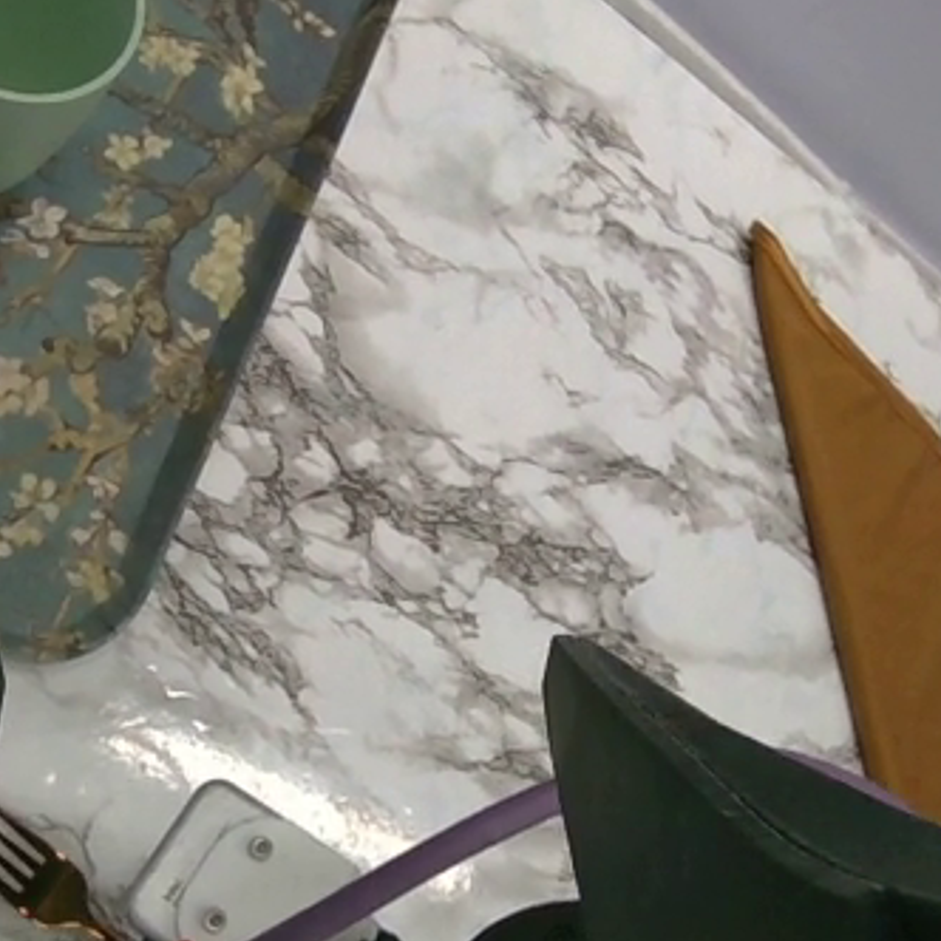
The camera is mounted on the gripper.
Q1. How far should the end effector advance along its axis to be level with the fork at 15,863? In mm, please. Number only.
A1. 76

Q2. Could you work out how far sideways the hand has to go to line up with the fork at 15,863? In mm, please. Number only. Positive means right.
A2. -99

